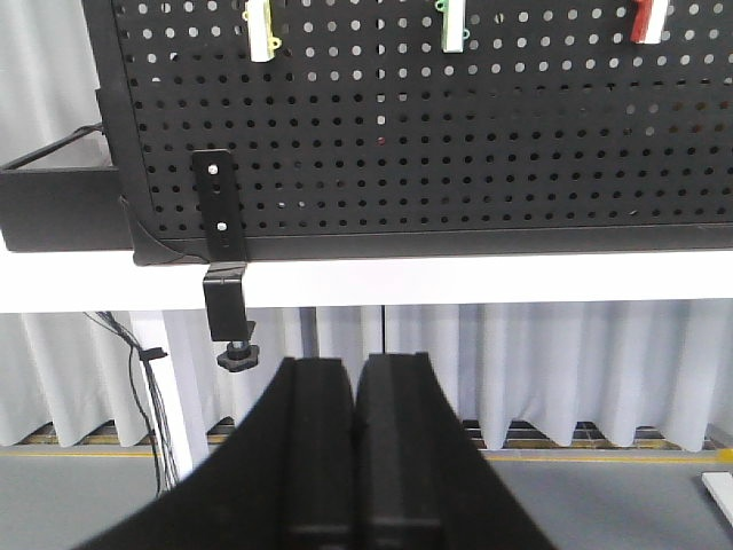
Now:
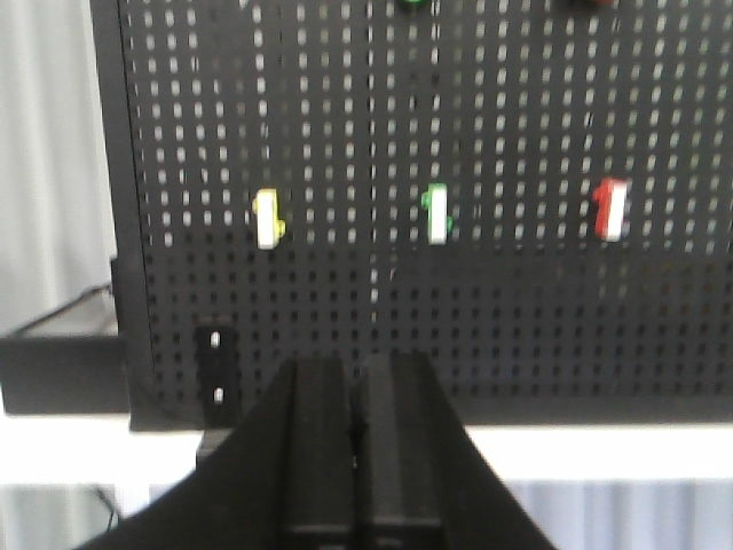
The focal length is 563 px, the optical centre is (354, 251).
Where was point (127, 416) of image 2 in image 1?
[130, 250]
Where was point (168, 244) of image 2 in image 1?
[153, 64]
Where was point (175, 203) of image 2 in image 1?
[156, 16]
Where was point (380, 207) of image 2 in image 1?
[388, 17]
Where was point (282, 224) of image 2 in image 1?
[277, 36]
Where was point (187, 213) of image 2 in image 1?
[170, 28]
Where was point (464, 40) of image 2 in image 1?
out of view
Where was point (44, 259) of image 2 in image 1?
[36, 107]
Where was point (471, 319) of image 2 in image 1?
[485, 144]
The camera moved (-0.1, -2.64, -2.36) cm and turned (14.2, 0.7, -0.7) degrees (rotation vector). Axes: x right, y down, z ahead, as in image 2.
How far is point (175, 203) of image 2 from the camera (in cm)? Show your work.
Match in image 1: (156, 16)
Lens distortion: small
Without the rotation = (156, 16) rotated by (-14.2, -0.7, 0.7) degrees = (164, 164)
Disparity in y = 164 - 203 = -39 px
Pixels from centre = 164 - 251 = -87 px
Depth = (focal length * move down - pixels from centre * move ahead) / disparity = (563 * (-2.64) - (-87) * (-2.36)) / (-39) = (-1486.32 - 205.32) / (-39) = -1691.64 / (-39) = 43.4 cm
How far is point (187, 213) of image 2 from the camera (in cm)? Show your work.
Match in image 1: (170, 28)
Lens distortion: small
Without the rotation = (170, 28) rotated by (-14.2, -0.7, 0.7) degrees = (176, 175)
Disparity in y = 175 - 213 = -38 px
Pixels from centre = 175 - 251 = -76 px
Depth = (focal length * move down - pixels from centre * move ahead) / disparity = (563 * (-2.64) - (-76) * (-2.36)) / (-38) = (-1486.32 - 179.36) / (-38) = -1665.68 / (-38) = 43.8 cm
